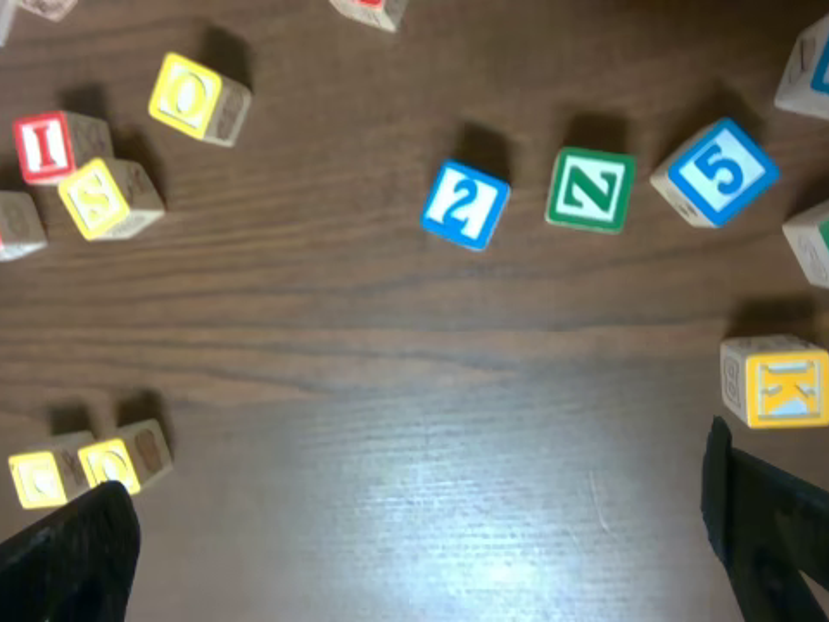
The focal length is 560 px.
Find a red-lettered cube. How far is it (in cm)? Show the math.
Position in the image: (61, 139)
Opposite edges: (57, 112), (69, 173)
Size in pixels = √((69 - 57)² + (173 - 112)²) = 62 px
Physical size ≈ 2.9 cm
Distance from the camera = focal length × physical size / size in pixels = 560 × 2.9 / 62 = 26.2 cm
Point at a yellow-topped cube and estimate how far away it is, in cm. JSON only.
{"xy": [776, 368], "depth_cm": 22.0}
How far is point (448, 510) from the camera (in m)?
0.29
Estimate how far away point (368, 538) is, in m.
0.30
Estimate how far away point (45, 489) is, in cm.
30.0
